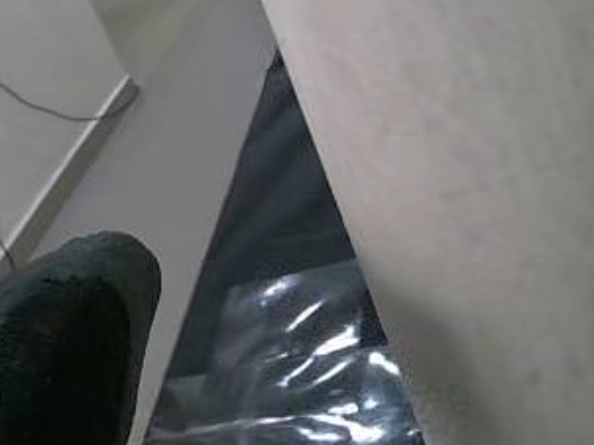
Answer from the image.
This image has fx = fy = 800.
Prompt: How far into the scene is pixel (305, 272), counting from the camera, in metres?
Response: 0.318

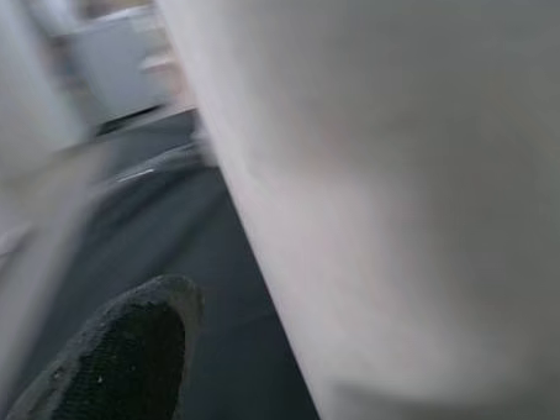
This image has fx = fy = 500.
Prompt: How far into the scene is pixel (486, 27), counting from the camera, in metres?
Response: 0.046

